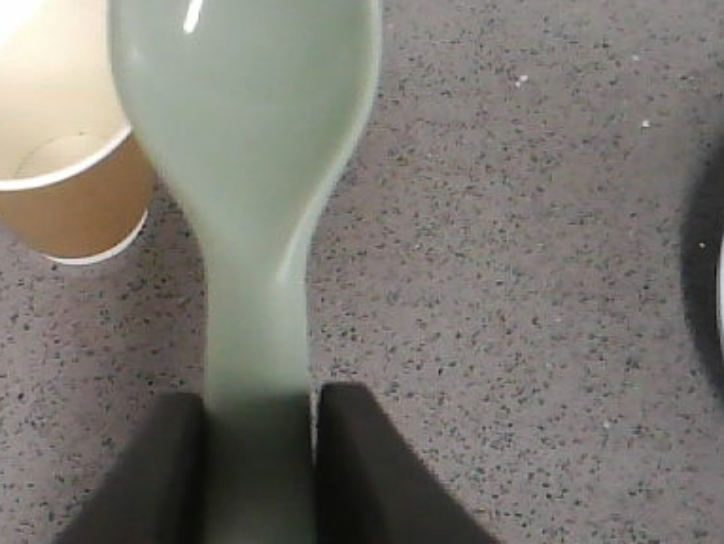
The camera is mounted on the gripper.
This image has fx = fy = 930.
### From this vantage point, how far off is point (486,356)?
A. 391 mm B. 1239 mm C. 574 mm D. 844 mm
A

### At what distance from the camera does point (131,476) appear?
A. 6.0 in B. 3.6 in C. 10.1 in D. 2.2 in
B

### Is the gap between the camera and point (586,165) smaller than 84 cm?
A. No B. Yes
B

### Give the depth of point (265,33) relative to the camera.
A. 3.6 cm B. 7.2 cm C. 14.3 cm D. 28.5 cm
C

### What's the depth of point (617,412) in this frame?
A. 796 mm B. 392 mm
B

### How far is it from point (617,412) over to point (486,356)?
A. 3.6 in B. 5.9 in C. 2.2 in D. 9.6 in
C

